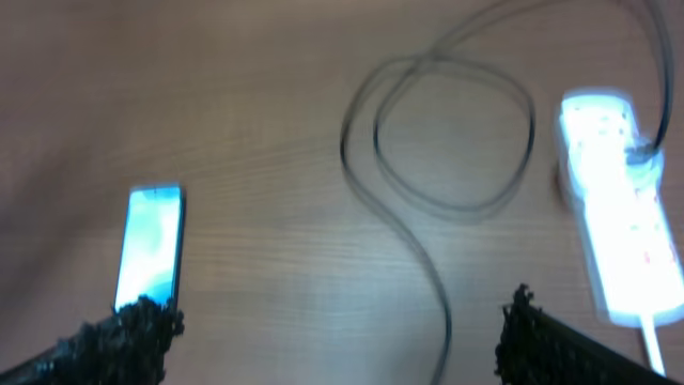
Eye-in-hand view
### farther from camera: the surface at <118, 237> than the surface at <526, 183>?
Yes

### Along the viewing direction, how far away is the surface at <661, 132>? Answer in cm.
34.8 cm

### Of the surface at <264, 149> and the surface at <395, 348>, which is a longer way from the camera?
The surface at <264, 149>

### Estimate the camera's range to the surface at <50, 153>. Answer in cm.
49.0 cm

